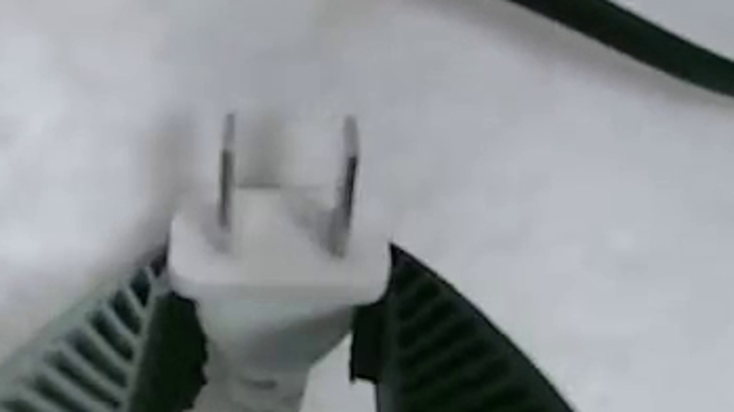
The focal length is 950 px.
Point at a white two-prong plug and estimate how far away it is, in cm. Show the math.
Location: (278, 265)
Edges: (171, 278), (388, 278)
Size in pixels = 388 - 171 = 217 px
Actual size: about 2.4 cm
Distance from the camera = focal length * actual size / size in pixels = 950 * 2.4 / 217 = 10.5 cm
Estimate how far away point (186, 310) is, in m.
0.112
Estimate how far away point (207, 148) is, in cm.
11.0
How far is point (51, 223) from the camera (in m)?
0.110
